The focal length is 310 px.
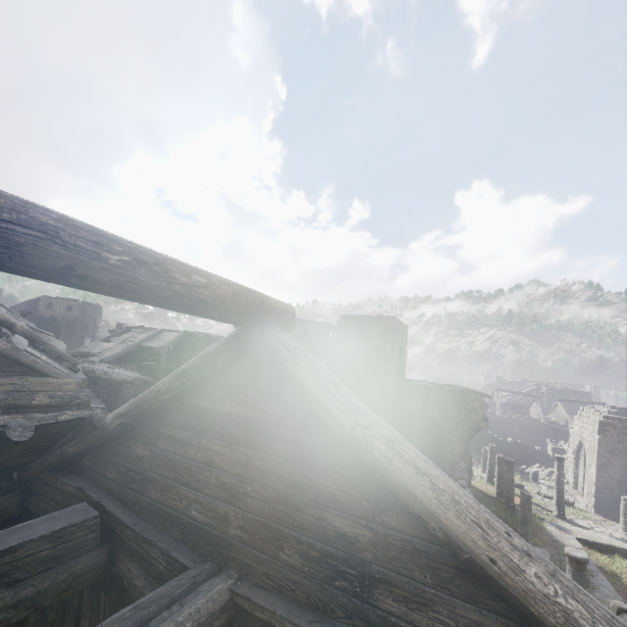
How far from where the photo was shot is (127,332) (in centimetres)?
3034

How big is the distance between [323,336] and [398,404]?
18531 millimetres

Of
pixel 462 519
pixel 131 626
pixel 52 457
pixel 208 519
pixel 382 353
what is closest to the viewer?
pixel 462 519

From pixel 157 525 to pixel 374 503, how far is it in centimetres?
282

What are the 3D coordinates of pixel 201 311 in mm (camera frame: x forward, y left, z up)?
(2865, 1025, 22)

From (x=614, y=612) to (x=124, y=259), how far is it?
12821 millimetres

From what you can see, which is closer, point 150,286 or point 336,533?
point 150,286

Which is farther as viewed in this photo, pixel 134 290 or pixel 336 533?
pixel 336 533

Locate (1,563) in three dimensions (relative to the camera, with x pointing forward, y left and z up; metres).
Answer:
(3.13, 3.12, -2.50)

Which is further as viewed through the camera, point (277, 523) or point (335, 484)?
point (277, 523)

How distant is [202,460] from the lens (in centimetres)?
366

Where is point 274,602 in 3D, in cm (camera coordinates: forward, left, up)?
(282, 35, -259)

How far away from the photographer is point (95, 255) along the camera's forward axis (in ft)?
6.86

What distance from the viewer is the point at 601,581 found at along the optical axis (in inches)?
565

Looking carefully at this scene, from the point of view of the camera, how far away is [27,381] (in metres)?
9.11

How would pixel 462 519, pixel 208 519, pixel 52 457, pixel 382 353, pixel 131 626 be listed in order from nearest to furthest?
pixel 462 519 < pixel 131 626 < pixel 208 519 < pixel 52 457 < pixel 382 353

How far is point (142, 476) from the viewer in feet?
13.4

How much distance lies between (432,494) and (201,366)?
108 inches

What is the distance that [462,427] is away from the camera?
806 inches

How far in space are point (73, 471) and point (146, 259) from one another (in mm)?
4465

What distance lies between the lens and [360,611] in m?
2.55

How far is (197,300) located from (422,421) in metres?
22.0

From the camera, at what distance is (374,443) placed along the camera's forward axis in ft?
8.60
